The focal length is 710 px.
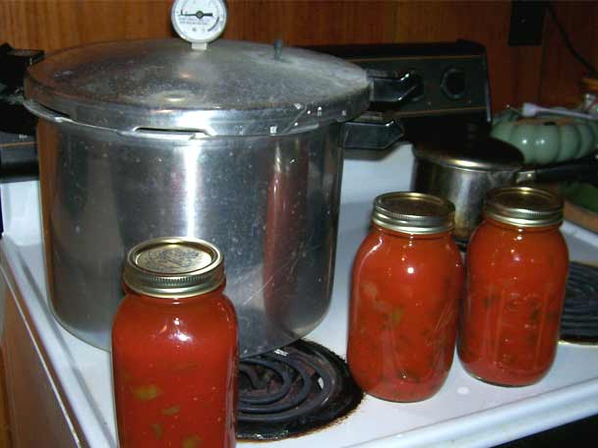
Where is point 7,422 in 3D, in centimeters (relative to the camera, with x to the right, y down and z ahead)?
(-47, 32, 115)

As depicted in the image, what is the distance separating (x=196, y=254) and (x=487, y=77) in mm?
853

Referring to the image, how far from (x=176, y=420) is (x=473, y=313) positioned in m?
0.34

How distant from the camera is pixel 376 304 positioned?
0.70 meters

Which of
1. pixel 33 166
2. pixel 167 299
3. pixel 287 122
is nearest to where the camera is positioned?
pixel 167 299

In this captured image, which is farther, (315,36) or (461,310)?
(315,36)

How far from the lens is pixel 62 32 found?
3.51 ft

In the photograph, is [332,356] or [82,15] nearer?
[332,356]

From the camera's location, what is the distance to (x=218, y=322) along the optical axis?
0.58 m

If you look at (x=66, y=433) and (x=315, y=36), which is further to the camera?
(x=315, y=36)

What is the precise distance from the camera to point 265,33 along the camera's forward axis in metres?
1.21

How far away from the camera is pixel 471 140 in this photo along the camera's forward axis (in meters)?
1.10

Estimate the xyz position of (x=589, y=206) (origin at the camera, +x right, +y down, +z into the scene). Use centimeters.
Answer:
(50, -3, 121)

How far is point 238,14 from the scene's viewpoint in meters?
1.18

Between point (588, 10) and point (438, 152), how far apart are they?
0.71m

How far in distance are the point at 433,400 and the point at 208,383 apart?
0.86 feet

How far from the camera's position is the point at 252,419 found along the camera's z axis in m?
0.68

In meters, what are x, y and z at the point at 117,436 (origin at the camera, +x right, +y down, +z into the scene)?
(-0.16, 0.19, 0.63)

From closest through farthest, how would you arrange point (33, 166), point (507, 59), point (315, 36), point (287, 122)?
point (287, 122)
point (33, 166)
point (315, 36)
point (507, 59)

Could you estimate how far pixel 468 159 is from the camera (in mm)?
1032

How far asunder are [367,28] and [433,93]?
7.4 inches

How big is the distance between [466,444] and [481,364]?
0.37ft

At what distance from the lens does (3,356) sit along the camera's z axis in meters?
1.06
